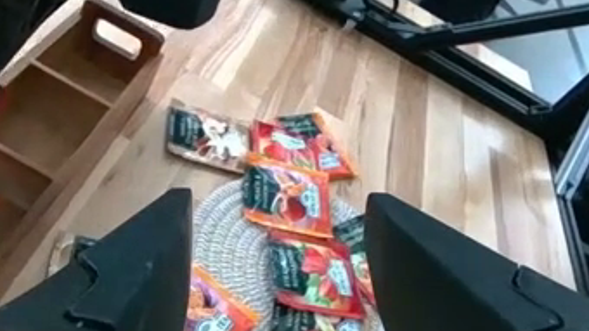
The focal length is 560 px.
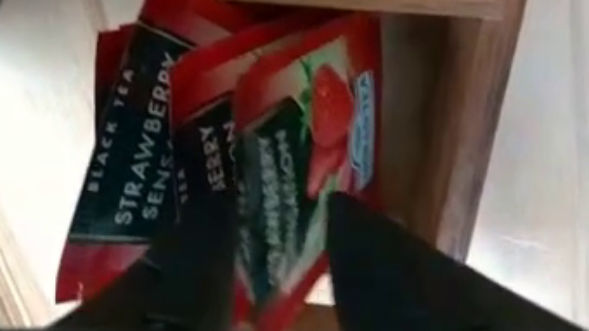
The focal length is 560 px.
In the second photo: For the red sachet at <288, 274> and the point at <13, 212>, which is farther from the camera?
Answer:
point at <13, 212>
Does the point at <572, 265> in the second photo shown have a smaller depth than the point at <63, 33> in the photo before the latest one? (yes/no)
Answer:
yes
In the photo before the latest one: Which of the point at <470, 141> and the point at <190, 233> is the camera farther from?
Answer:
point at <470, 141>
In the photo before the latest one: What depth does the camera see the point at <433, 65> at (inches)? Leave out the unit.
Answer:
29.9
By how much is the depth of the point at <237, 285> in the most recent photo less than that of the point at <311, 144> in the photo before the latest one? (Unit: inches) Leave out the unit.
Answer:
16.8
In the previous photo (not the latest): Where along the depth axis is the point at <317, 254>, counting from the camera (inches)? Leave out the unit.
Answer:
17.1
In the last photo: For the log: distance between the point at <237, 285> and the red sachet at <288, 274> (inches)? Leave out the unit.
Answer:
0.5
